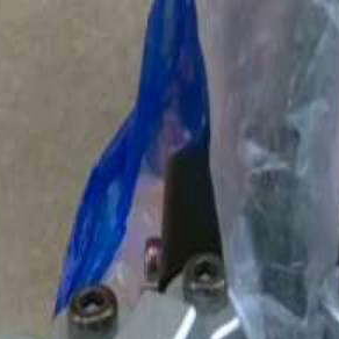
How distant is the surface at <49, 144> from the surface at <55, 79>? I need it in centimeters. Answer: Approx. 3.9 cm.
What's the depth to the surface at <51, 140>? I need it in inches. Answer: Approx. 17.3 in.
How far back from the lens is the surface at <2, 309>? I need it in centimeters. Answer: Approx. 42.2 cm.
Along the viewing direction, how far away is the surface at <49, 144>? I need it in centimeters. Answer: Approx. 43.9 cm.
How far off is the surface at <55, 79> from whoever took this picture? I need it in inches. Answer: Approx. 17.5 in.
